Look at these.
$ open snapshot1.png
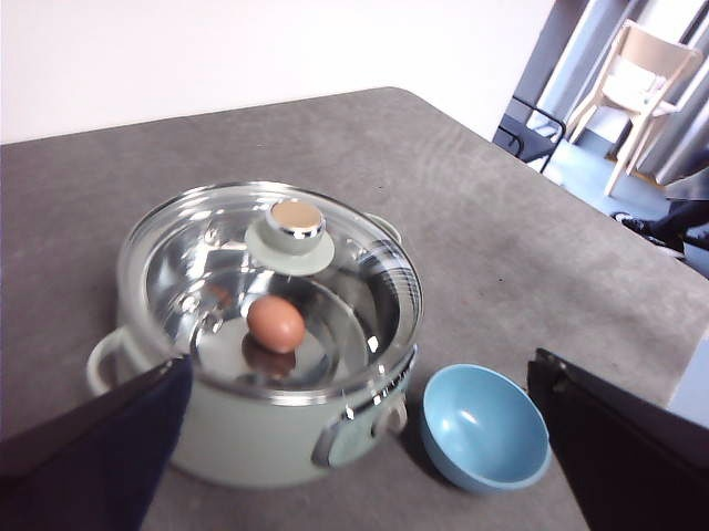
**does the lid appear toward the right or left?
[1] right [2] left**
2

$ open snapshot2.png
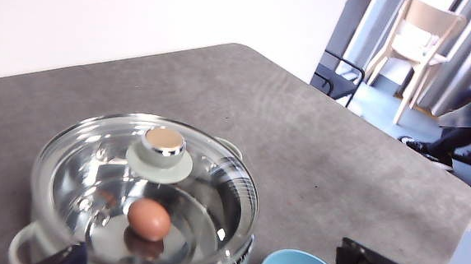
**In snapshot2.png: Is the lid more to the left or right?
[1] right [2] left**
2

